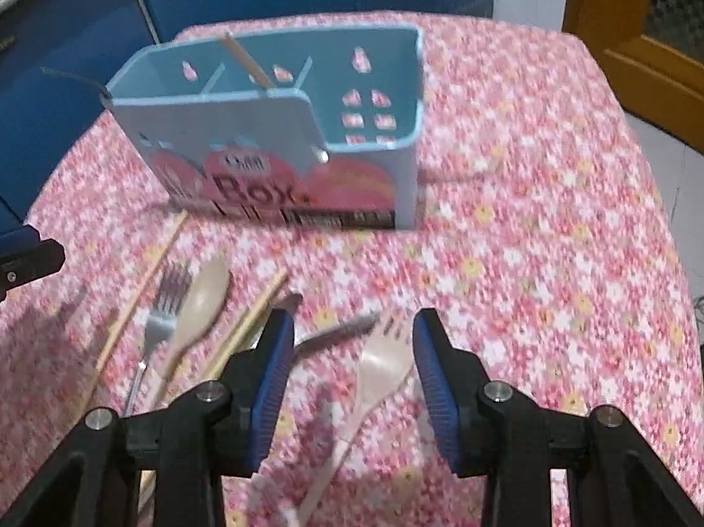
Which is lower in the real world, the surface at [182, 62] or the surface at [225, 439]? The surface at [182, 62] is lower.
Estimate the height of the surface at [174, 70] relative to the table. Its height is 8.8 cm.
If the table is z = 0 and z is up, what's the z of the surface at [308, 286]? It's 0.0 cm up.
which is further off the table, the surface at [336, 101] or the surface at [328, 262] It's the surface at [336, 101].
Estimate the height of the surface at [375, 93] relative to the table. It's 5.9 cm up.
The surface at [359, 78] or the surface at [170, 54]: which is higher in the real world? The surface at [170, 54] is higher.
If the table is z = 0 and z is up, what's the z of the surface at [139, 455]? Its height is 11.8 cm.
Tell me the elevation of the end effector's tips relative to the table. I'd estimate 6.9 cm.
